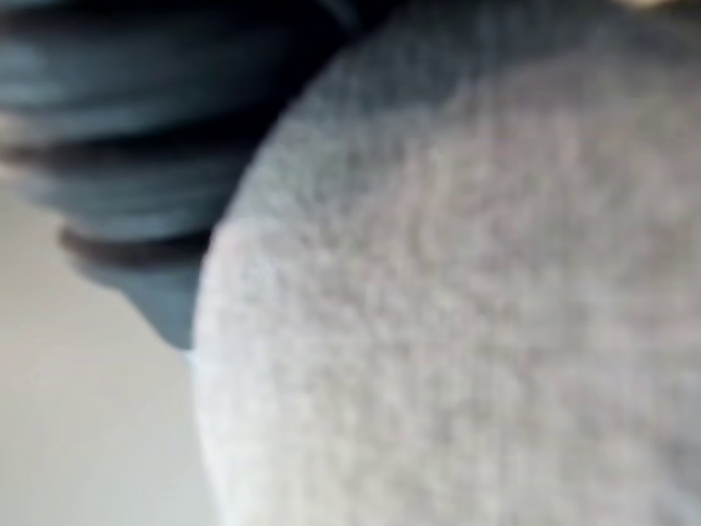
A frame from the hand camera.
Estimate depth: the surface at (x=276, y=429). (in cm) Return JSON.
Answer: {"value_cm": 5.4}
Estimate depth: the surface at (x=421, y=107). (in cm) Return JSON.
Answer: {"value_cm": 5.3}
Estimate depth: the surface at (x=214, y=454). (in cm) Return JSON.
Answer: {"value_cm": 6.2}
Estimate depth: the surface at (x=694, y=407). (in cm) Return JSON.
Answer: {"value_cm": 3.5}
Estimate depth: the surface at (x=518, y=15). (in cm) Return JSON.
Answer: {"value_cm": 5.1}
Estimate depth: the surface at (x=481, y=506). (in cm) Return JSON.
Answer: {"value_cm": 4.1}
